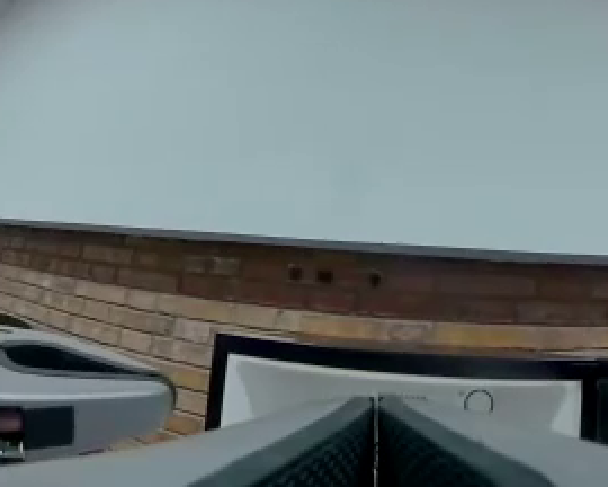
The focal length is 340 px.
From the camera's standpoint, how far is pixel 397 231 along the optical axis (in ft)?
2.121

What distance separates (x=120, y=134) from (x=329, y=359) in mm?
940

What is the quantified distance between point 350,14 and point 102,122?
2.664 ft

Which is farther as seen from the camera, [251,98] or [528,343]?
[251,98]

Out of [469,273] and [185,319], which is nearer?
[469,273]

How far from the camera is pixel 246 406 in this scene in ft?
1.228

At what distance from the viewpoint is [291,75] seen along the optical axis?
32.53 inches

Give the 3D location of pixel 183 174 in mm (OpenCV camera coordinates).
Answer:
(-300, -166, 834)

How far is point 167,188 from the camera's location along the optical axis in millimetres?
837

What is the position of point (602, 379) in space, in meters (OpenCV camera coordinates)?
(0.264, 0.130, 0.225)

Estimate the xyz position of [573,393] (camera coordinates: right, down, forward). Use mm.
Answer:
(258, 153, 255)

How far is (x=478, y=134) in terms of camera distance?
2.130 ft

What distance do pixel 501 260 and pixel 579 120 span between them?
0.386 metres

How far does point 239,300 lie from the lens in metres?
0.848

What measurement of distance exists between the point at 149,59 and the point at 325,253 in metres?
0.857

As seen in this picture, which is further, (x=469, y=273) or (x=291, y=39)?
(x=291, y=39)

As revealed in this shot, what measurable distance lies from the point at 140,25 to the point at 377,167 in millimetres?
1071

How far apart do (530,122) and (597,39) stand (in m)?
0.400

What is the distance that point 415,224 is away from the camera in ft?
2.097

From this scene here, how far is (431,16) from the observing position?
767 millimetres

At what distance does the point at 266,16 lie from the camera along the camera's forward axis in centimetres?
92.1
